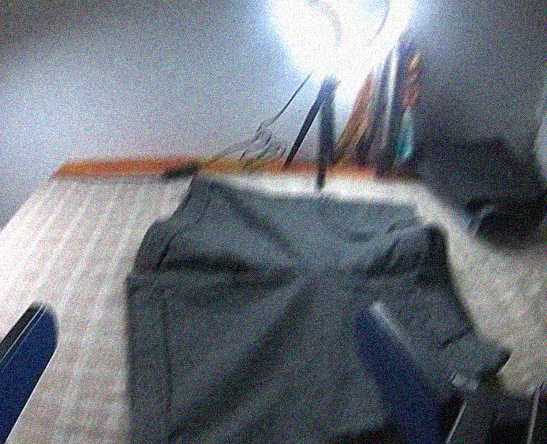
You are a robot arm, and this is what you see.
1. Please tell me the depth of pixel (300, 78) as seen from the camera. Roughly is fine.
About 660 mm
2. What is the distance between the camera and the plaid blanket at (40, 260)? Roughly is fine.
About 410 mm
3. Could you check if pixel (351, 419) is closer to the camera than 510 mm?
Yes
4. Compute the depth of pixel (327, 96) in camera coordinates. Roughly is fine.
About 631 mm
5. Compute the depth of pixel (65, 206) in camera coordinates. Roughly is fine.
About 529 mm
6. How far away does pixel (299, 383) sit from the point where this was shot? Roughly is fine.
About 307 mm
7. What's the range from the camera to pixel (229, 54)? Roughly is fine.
About 619 mm
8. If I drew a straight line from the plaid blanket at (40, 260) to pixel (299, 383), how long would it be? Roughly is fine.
About 372 mm
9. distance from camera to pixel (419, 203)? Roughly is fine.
About 660 mm
